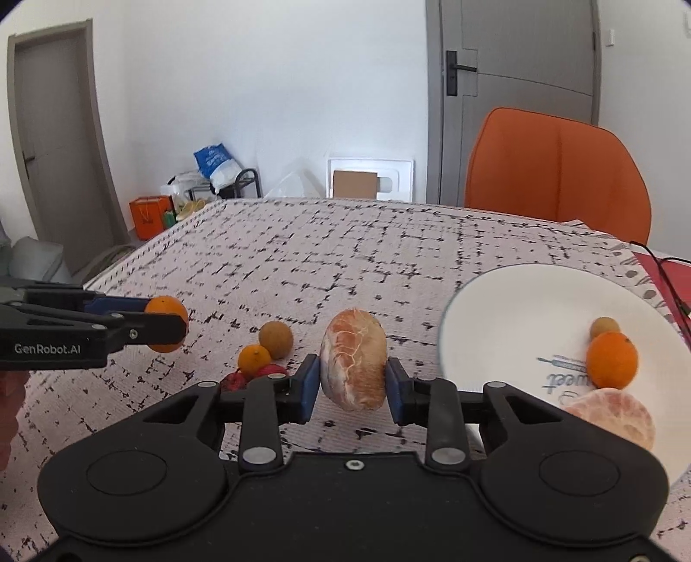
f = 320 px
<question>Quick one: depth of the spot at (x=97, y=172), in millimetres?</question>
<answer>1842 millimetres</answer>
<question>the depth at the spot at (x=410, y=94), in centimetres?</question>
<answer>136 centimetres</answer>
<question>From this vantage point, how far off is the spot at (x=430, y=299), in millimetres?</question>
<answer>267 millimetres</answer>
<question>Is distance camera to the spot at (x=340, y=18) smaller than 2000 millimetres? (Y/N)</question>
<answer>Y</answer>
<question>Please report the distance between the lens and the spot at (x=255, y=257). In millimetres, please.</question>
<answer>343 millimetres</answer>
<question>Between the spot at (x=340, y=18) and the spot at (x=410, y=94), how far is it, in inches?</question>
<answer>22 inches</answer>
